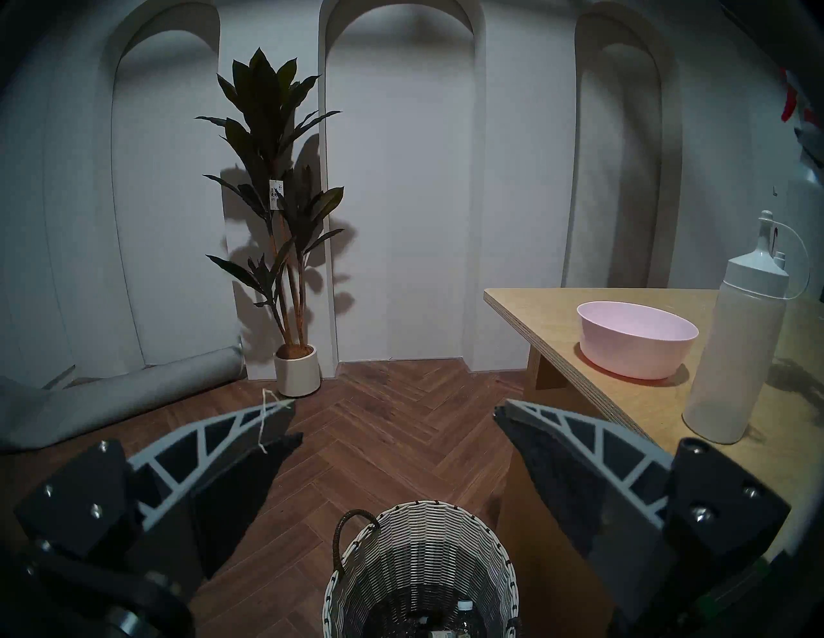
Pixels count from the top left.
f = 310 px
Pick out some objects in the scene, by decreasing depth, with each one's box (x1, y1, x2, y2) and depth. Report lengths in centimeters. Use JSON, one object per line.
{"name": "potted plant", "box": [197, 49, 343, 396], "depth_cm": 140.5}
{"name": "woven wicker basket", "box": [322, 501, 519, 638], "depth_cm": 62.2}
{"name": "pink plastic bowl", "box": [577, 301, 699, 379], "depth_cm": 24.7}

